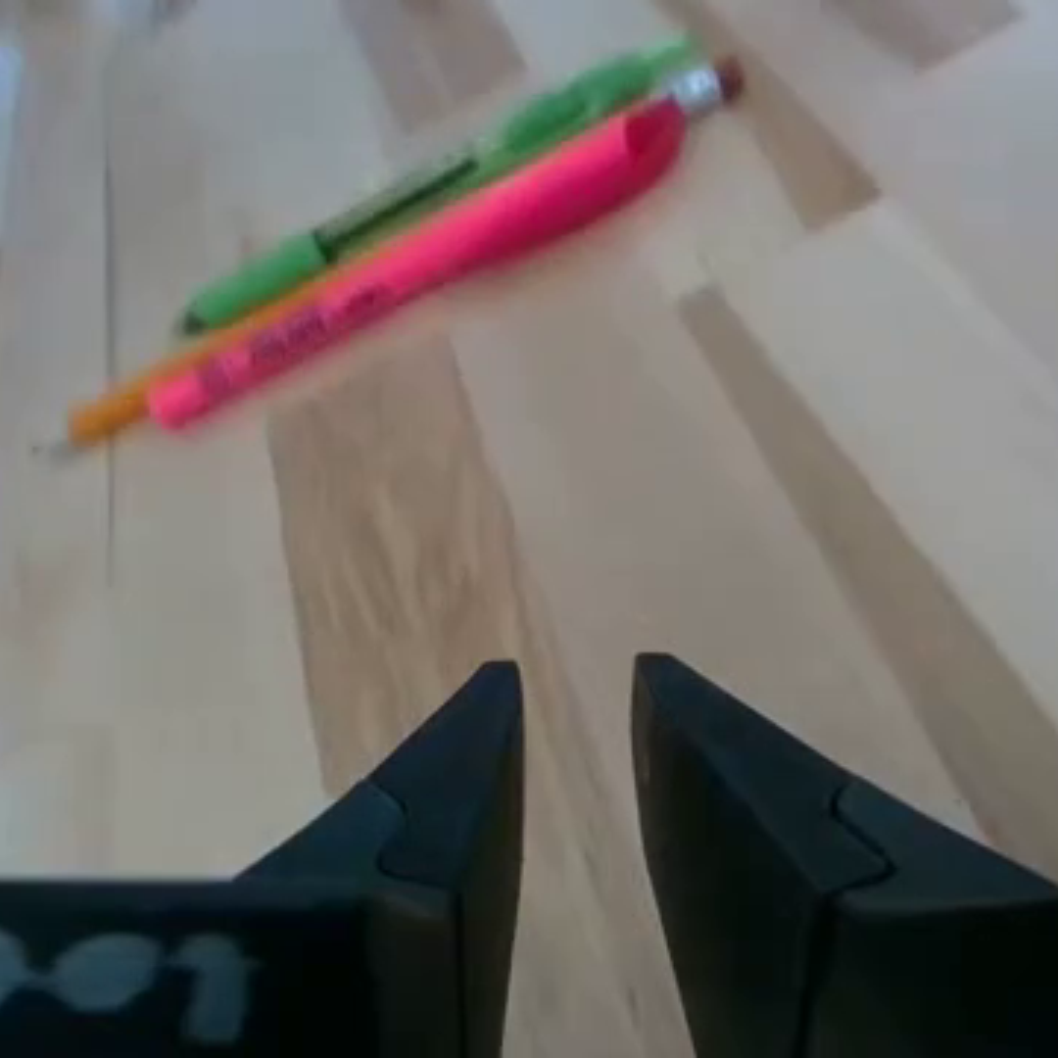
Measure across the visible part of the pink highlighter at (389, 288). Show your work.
Real size ~ 15.2 cm
Edges: (158, 420), (738, 90)
Size in the image = sqrt((738 - 158)**2 + (420 - 90)**2) = 667 px
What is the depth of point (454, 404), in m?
0.195
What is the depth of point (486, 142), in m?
0.222
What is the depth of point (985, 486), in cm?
14.3
